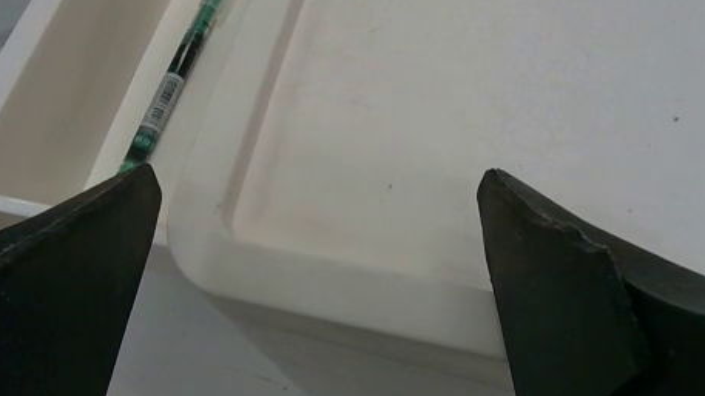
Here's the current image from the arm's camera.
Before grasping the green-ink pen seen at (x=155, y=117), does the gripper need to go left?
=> Yes
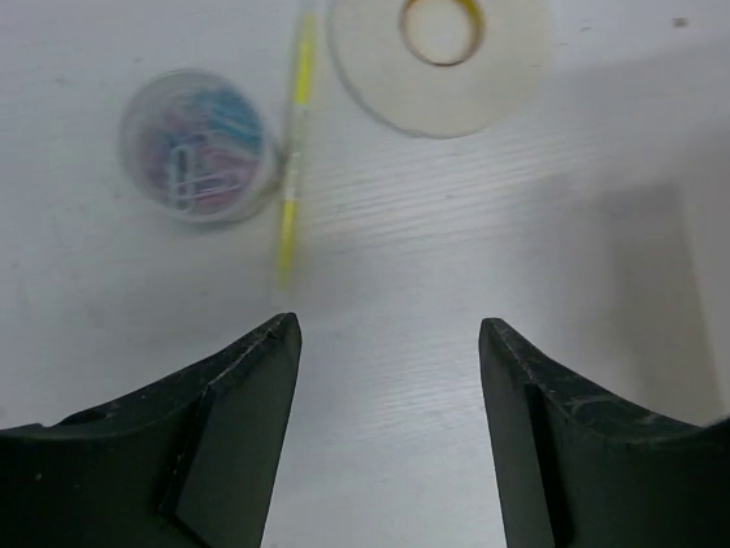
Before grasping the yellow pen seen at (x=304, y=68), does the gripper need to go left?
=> Yes
